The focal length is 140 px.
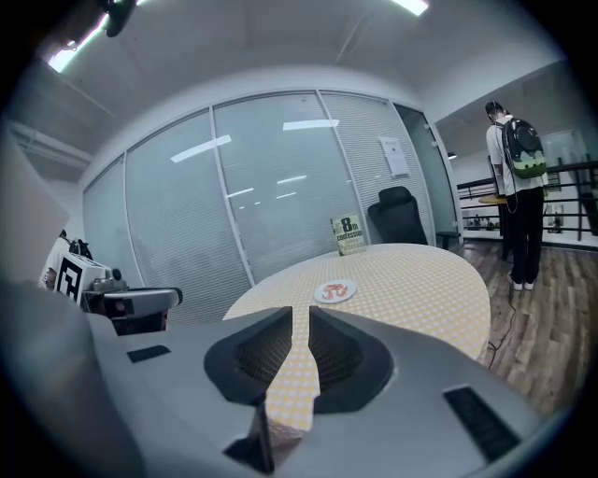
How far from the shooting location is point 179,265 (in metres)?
0.98

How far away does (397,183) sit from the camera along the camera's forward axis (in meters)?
1.30

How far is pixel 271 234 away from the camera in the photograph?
1108 mm

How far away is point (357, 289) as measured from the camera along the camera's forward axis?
0.45 m

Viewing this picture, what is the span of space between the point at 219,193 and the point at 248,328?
120.9cm

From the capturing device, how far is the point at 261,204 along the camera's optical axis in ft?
3.56

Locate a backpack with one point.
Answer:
(525, 149)

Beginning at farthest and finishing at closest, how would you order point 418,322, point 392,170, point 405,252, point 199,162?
point 392,170, point 199,162, point 405,252, point 418,322

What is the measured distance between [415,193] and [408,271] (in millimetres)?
1479

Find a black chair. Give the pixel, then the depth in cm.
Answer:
[396,215], 112.7 cm

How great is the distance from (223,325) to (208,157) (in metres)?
1.39

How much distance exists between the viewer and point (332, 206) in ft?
3.88

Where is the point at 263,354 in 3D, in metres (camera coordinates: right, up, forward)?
(-0.020, -0.063, 0.063)

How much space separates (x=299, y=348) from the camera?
0.911 ft

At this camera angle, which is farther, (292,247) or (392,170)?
(392,170)

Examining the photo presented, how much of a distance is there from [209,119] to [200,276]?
1.43 m

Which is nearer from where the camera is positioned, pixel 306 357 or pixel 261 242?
pixel 306 357

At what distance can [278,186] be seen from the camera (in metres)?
1.10

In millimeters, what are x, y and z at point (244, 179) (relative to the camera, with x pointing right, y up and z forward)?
(-444, 476, 1050)
